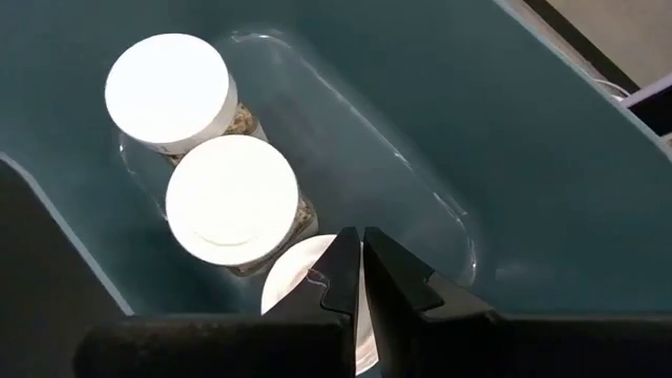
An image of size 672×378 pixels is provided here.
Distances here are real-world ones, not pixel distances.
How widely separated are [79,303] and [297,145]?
0.548 feet

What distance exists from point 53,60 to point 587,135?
248 millimetres

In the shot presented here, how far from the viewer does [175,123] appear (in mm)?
121

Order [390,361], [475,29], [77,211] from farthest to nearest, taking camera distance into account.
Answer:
[77,211] > [475,29] > [390,361]

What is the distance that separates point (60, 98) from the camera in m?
0.183

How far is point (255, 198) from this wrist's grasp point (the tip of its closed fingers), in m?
0.040

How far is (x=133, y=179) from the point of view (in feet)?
0.722

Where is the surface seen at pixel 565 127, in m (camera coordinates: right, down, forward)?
(0.090, -0.023, 0.132)

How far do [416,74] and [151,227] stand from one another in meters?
0.178

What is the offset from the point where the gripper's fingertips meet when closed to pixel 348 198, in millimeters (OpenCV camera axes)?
(-2, -10, 114)

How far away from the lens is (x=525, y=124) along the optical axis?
0.146 m

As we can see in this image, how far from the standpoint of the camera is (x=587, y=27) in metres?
1.302

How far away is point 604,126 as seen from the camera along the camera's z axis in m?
0.120

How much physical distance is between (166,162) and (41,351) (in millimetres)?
132

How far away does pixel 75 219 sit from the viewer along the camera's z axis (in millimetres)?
151

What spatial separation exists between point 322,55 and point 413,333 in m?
0.209

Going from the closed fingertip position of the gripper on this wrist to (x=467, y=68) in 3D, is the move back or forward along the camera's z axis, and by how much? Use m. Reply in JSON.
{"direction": "forward", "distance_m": 0.042}

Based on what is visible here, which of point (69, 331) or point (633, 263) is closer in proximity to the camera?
point (633, 263)

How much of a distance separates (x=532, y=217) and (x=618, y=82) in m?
1.496

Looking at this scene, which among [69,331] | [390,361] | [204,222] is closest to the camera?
[390,361]

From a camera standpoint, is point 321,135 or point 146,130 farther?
point 321,135

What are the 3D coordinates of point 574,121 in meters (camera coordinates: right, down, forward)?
(0.091, -0.025, 0.127)

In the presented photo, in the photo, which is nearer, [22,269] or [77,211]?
[77,211]

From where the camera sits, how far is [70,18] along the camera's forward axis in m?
0.167

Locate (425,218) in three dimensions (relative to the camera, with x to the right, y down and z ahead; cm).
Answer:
(5.9, 2.1, 22.0)

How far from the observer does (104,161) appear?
0.688 ft

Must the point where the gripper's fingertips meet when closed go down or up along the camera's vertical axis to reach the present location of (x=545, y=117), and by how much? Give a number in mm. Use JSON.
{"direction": "up", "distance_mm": 46}
